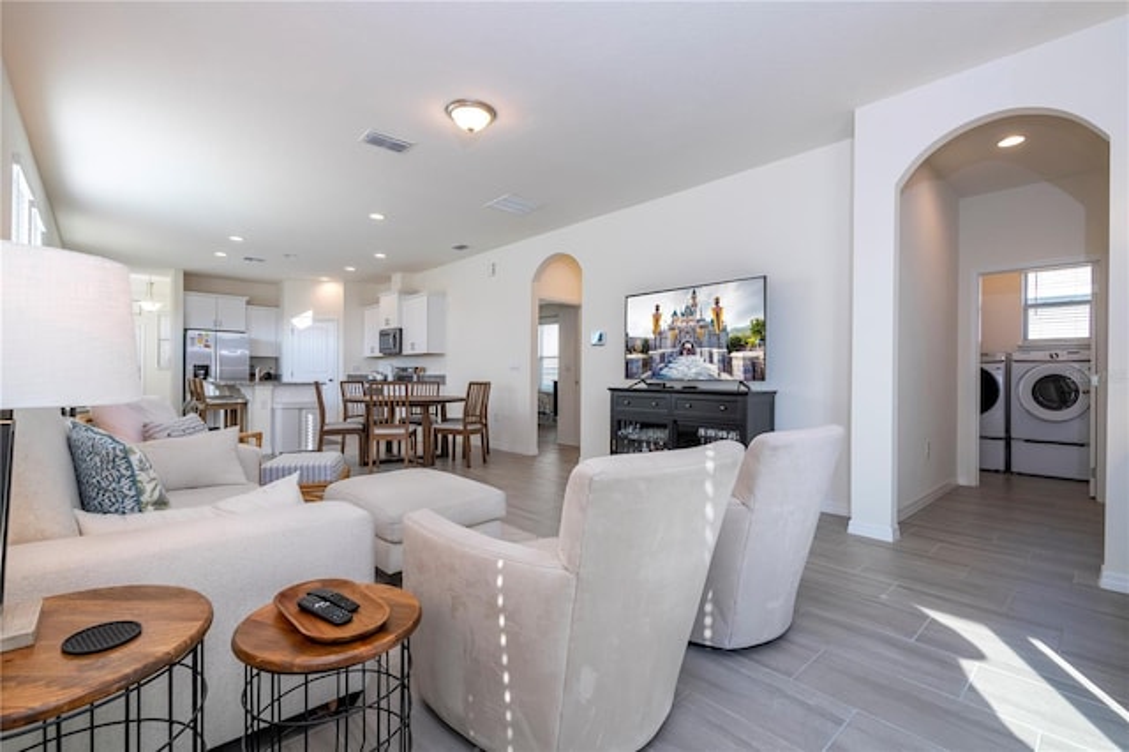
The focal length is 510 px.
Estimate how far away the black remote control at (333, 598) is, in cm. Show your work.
Opposite edges: (311, 589), (359, 608)
Physical size across the line of sight ≈ 11.4 cm
Apparent size = sqrt((359 - 311)^2 + (608 - 589)^2) = 52 px
Distance = focal length * physical size / apparent size = 510 * 11.4 / 52 = 111.8 cm
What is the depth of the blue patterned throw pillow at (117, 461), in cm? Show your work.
Opposite edges: (77, 488), (164, 489)
Physical size across the line of sight ≈ 27.7 cm
Apparent size = sqrt((164 - 77)^2 + (489 - 488)^2) = 87 px
Distance = focal length * physical size / apparent size = 510 * 27.7 / 87 = 162.4 cm
